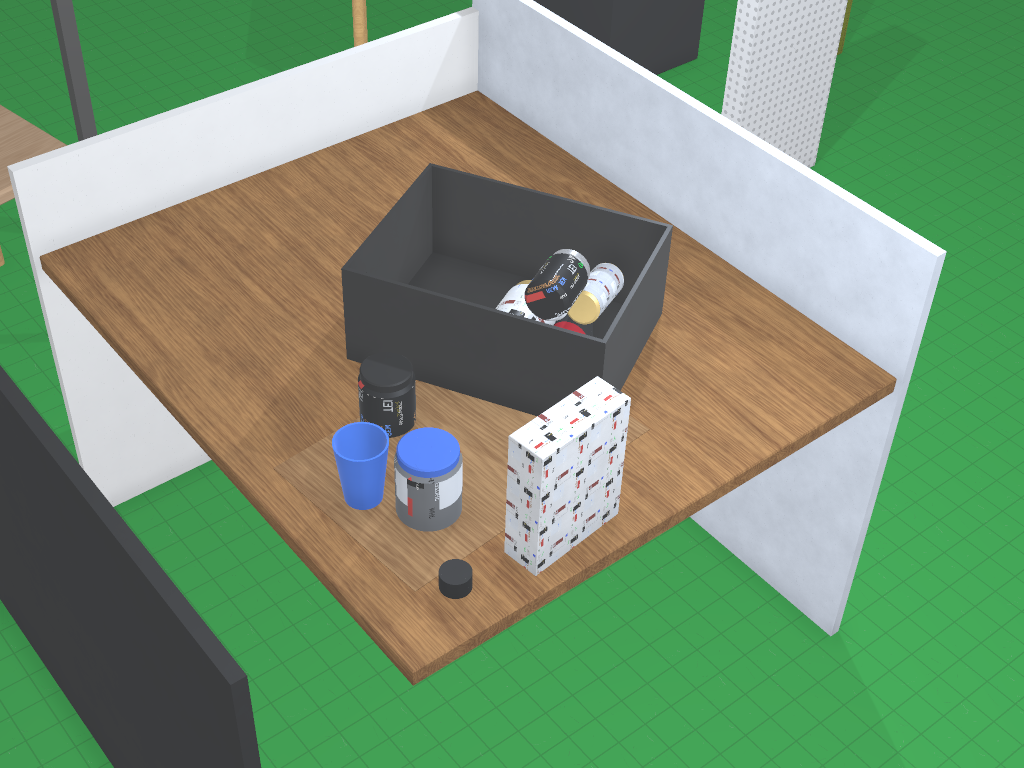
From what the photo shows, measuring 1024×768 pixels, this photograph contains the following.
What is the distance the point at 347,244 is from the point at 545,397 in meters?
0.522

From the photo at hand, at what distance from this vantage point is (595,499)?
1871mm

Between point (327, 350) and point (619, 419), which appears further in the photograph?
point (327, 350)

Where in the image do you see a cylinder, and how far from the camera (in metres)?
[455, 578], 1.814 metres

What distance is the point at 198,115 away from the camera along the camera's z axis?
2378 mm

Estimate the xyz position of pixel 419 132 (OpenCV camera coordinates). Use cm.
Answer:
(-17.0, -46.1, 264.1)

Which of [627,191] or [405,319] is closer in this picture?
[405,319]

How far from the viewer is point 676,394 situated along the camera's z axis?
6.975ft

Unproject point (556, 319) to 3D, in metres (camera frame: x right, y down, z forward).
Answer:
(0.063, -0.091, 2.036)

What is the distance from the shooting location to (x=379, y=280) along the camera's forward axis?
6.674 ft

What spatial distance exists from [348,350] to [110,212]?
0.527 meters

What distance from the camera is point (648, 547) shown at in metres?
2.712

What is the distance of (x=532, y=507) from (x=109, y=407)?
1121 millimetres

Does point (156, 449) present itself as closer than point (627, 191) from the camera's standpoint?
No

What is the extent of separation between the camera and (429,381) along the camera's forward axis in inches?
83.58

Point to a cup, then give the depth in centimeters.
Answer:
(361, 463), 186.0 centimeters

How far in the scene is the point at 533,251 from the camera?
2.279 metres

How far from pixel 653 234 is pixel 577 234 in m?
0.125

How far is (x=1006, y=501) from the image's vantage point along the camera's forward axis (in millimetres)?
2829
